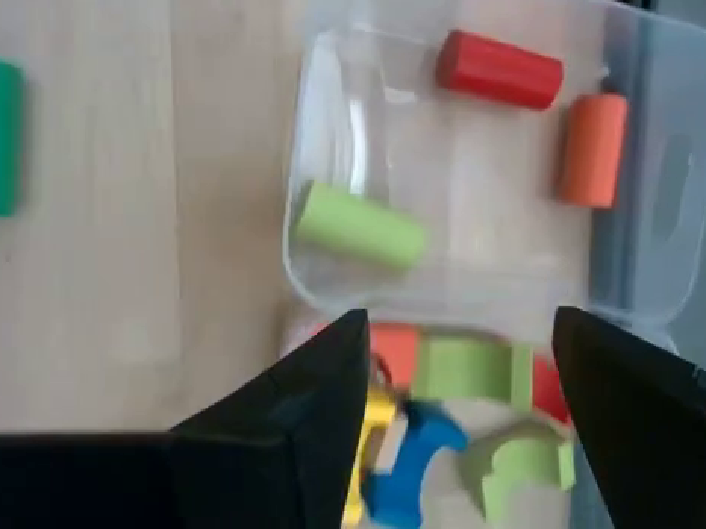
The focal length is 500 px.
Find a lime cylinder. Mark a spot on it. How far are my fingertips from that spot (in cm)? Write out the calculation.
Where the fingertips would meet: at (461, 342), depth ≈ 10.9 cm
Lime cylinder: at (347, 225), depth ≈ 23.1 cm
Ahead = object depth - fingertip depth = 23.1 - 10.9 = 12.2 cm
Right of the fingertips ≈ -4.1 cm
Down from the fingertips ≈ -3.4 cm
Straight-line distance = sqrt(ahead^2 + right^2 + down^2) = sqrt(12.2^2 + (-4.1)^2 + (-3.4)^2) = 13.3 cm
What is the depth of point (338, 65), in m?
0.25
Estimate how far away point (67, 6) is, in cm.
20.8
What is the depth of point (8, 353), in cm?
22.0
